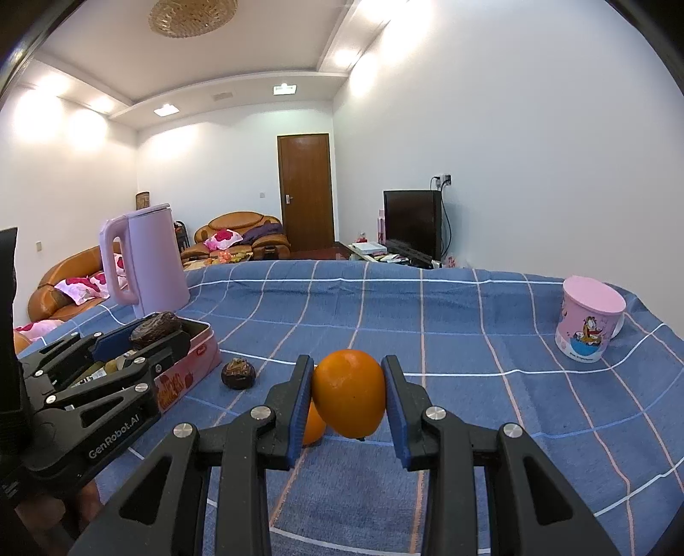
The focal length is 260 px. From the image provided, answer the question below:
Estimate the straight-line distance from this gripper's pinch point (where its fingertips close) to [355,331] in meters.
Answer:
0.225

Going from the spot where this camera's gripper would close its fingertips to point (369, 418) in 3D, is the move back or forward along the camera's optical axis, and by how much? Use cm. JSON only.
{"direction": "back", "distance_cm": 3.1}

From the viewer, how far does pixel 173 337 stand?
0.462 feet

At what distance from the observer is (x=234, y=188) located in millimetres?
3793

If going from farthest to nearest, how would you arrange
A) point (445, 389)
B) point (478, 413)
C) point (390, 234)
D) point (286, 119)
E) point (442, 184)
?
point (286, 119) > point (390, 234) > point (442, 184) > point (445, 389) > point (478, 413)

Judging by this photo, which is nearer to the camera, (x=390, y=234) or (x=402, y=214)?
(x=402, y=214)

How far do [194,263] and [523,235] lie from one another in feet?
10.421

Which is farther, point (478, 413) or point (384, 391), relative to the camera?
point (478, 413)

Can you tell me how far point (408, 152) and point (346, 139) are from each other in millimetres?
1836

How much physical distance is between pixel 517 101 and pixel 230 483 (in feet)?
4.826

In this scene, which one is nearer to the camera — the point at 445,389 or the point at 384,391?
the point at 384,391

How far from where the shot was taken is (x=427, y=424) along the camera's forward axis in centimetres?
6.9

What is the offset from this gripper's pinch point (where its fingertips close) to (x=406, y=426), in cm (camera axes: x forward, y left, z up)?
(-5.9, -1.7, -0.3)

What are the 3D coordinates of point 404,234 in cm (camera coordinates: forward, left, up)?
(190.8, -44.8, 44.8)

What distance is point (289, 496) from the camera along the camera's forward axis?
13.8 cm

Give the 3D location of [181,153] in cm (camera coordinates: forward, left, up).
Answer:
(333.1, 274.3, 236.6)

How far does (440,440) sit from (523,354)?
0.281 meters

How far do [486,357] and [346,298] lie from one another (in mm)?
222

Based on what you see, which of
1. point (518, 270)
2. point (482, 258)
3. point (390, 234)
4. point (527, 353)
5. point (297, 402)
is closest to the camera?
point (297, 402)

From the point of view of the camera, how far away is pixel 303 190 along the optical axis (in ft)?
13.632

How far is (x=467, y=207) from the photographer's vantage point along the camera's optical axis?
139.0 centimetres

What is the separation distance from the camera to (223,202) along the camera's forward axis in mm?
3813

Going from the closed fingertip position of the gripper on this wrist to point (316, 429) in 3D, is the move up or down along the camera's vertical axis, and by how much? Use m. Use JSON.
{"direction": "down", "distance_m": 0.065}

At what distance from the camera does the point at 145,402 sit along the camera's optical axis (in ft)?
0.278

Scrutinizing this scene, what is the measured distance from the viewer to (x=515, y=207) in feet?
3.363

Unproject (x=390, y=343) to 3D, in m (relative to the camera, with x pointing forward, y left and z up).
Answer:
(0.323, -0.058, -0.061)

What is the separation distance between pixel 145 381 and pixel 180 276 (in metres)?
0.449
